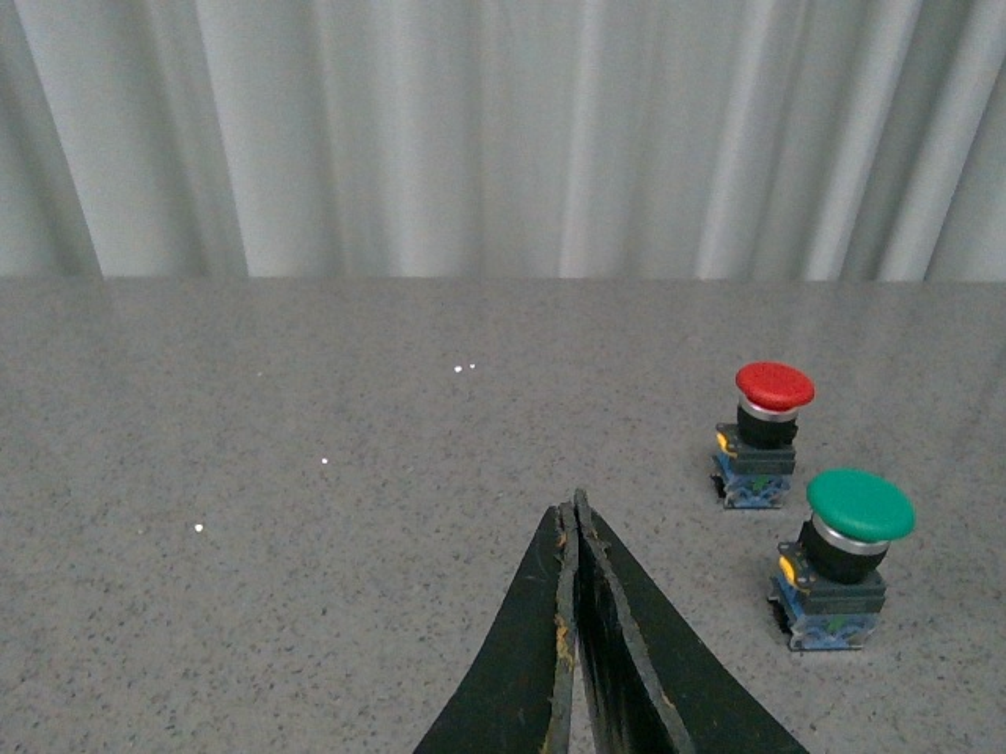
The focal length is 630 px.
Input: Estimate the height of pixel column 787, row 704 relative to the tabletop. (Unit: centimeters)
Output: It's 0.0 cm up.
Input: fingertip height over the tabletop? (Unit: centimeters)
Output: The tips are 16.3 cm up.
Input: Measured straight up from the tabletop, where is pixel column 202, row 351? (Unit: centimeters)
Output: Its height is 0.0 cm.
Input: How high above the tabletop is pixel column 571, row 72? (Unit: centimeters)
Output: Its height is 19.3 cm.
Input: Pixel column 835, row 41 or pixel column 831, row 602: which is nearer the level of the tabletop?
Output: It's pixel column 831, row 602.
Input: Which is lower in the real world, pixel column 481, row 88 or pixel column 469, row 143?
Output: Pixel column 469, row 143 is lower.
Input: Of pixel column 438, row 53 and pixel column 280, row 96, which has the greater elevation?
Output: It's pixel column 438, row 53.
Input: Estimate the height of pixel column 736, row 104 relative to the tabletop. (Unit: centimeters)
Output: Its height is 16.8 cm.
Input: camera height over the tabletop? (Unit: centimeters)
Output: The camera is at 23.3 cm.
